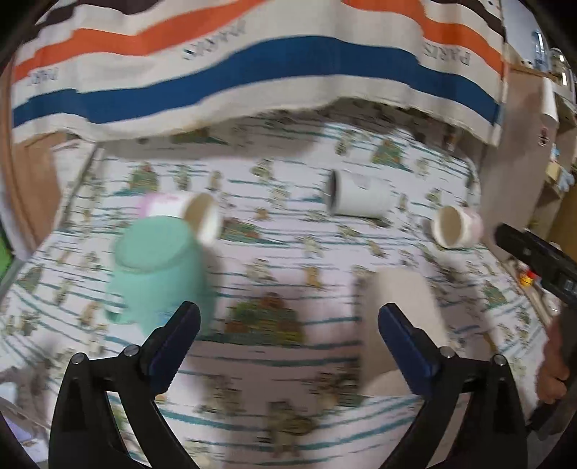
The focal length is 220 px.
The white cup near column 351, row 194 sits 34.5 centimetres from the camera.
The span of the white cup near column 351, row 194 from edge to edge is 7.3 centimetres.
